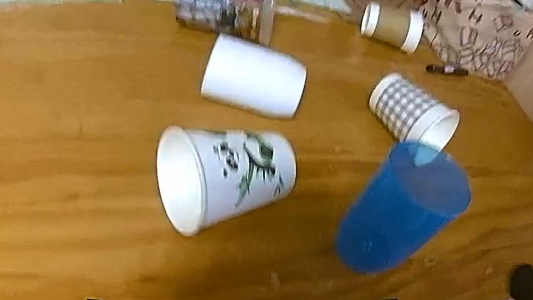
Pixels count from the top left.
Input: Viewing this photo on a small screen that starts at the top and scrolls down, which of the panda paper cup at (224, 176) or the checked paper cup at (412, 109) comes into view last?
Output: the panda paper cup
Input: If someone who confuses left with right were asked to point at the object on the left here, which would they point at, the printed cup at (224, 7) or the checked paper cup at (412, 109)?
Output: the checked paper cup
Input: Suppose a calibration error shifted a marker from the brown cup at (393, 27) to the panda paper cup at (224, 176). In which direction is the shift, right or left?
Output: left
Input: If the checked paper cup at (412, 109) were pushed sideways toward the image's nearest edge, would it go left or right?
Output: right
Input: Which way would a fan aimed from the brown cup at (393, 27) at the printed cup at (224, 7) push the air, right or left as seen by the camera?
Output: left
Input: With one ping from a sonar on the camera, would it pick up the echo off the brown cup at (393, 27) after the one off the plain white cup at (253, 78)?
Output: yes
